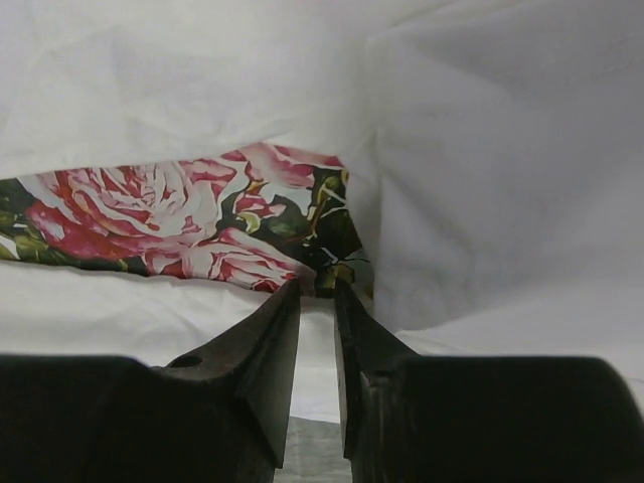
From the camera's point of view, is pixel (4,278) or pixel (498,123) farther away? Pixel (4,278)
From the camera's point of view, is pixel (26,109) or pixel (89,216) farther away? Pixel (89,216)
Depth reading at pixel (346,338)? About 9 cm
Please report the distance between the lens and pixel (182,31). About 10 cm
How far is it from pixel (89,216) over to pixel (498,123)? About 14 cm
